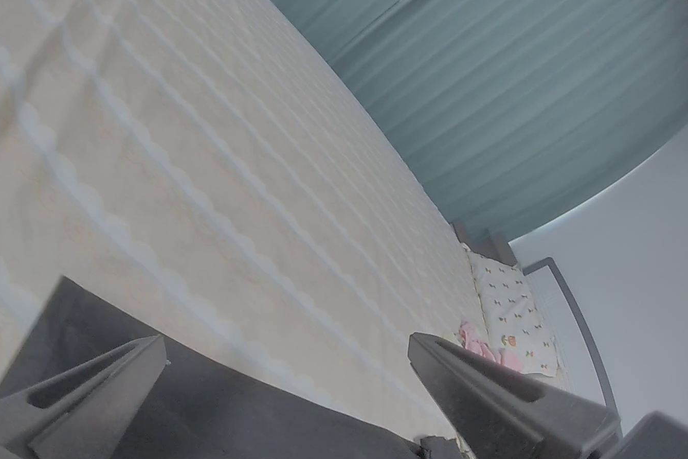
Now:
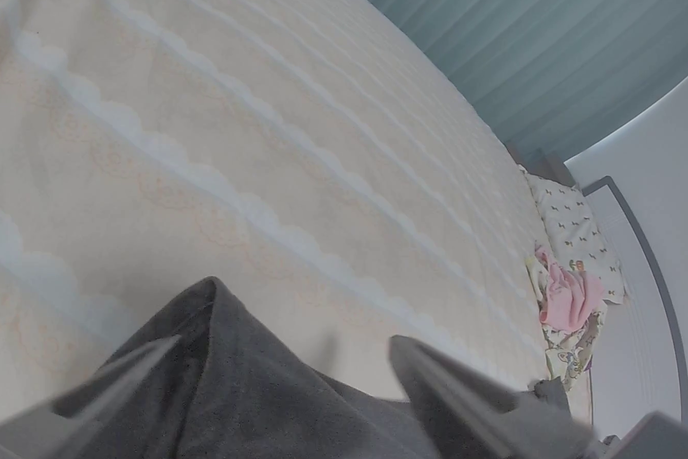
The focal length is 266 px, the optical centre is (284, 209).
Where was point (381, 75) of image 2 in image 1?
[323, 163]
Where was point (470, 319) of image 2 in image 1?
[358, 386]
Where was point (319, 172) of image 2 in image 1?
[232, 254]
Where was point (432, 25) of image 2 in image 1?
[397, 108]
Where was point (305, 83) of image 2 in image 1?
[242, 175]
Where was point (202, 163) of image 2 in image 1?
[140, 241]
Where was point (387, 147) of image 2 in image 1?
[305, 234]
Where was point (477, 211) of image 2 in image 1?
[392, 291]
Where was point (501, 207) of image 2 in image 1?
[424, 287]
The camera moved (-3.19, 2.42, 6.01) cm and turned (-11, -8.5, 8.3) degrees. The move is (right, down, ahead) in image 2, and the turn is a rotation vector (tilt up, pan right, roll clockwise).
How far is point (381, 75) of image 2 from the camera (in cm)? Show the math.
In image 1: (323, 163)
Lens distortion: too large to triangulate
Depth ≈ 37.0 cm
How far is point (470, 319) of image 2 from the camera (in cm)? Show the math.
In image 1: (358, 386)
Lens distortion: too large to triangulate
Depth ≈ 21.1 cm
